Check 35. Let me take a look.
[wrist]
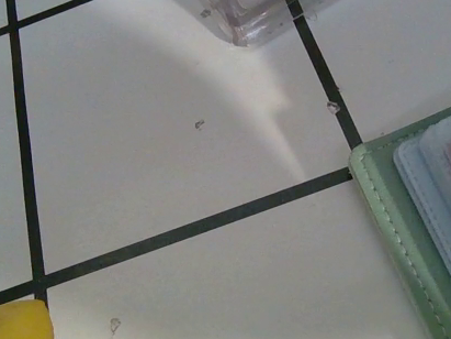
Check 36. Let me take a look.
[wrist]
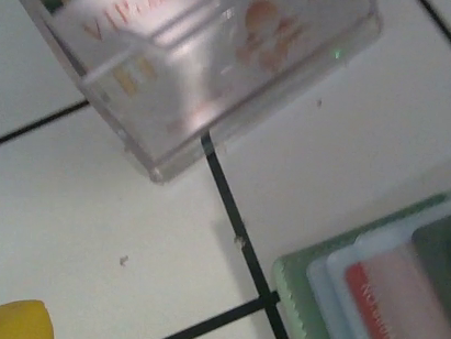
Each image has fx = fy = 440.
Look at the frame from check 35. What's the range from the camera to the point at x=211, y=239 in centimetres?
12.2 centimetres
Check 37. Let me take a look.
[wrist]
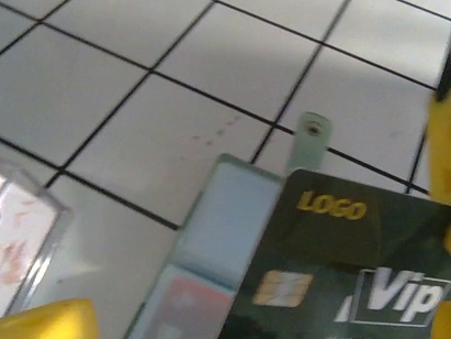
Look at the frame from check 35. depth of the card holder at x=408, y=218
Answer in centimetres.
10.5 centimetres
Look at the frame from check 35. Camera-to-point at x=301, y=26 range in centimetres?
14.0 centimetres
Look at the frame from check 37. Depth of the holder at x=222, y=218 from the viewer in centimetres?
24.0 centimetres
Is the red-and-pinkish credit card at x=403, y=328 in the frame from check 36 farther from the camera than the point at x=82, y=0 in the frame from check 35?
No
